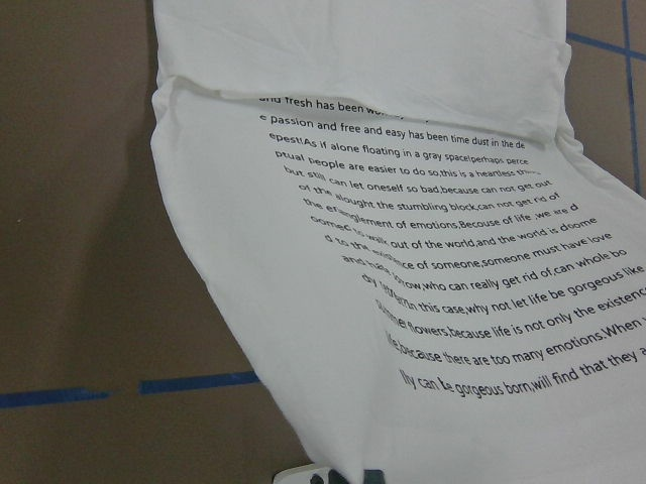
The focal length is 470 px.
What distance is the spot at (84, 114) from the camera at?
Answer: ~0.370 m
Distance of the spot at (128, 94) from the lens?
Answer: ~0.384 m
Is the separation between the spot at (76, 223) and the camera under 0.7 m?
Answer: yes
